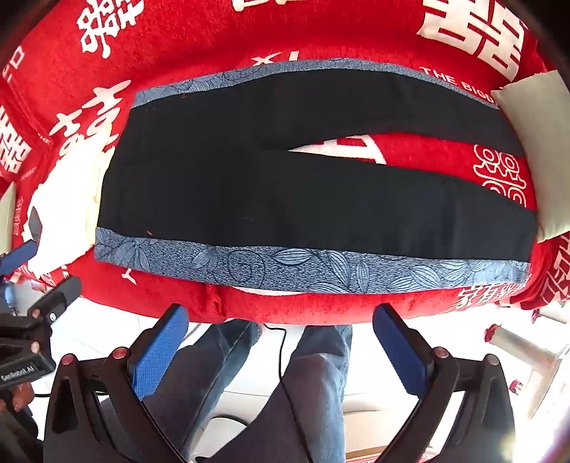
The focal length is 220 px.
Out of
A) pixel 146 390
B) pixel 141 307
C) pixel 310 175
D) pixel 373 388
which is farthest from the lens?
pixel 373 388

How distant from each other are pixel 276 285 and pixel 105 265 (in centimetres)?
26.9

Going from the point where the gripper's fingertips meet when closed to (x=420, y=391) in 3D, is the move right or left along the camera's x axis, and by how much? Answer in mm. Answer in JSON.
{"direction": "right", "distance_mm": 50}

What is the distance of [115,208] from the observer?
240 mm

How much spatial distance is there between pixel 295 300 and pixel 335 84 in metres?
0.276

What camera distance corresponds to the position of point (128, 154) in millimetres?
249

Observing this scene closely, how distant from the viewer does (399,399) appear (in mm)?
671

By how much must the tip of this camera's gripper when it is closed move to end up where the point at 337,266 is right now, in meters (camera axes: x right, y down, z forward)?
(0.054, -0.013, 0.083)

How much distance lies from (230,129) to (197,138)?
0.045 meters

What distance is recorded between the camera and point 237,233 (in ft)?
0.735

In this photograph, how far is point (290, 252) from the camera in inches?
8.51

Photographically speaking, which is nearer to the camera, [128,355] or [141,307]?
[128,355]

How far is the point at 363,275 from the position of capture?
0.211 meters

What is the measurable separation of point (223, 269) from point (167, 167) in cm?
14.7

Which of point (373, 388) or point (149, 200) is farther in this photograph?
point (373, 388)

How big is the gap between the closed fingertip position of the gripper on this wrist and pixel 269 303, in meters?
0.128

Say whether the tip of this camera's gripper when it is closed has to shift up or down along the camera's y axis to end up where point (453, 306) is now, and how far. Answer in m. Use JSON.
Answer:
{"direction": "down", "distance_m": 0.053}

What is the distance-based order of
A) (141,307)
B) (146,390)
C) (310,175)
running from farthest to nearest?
(141,307) > (310,175) > (146,390)

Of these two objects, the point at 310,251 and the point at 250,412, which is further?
the point at 250,412

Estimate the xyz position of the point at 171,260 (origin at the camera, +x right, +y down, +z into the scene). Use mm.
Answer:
(-130, 20, 238)

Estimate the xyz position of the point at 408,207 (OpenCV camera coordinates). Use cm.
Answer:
(13.0, -3.6, 19.8)

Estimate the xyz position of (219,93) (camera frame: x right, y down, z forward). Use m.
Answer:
(-0.090, -0.216, 0.257)

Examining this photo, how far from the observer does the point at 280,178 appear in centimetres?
20.6

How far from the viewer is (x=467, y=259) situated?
0.623 ft

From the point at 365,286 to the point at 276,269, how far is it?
9.4cm

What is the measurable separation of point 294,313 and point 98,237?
296 millimetres

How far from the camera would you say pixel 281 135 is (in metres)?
0.229
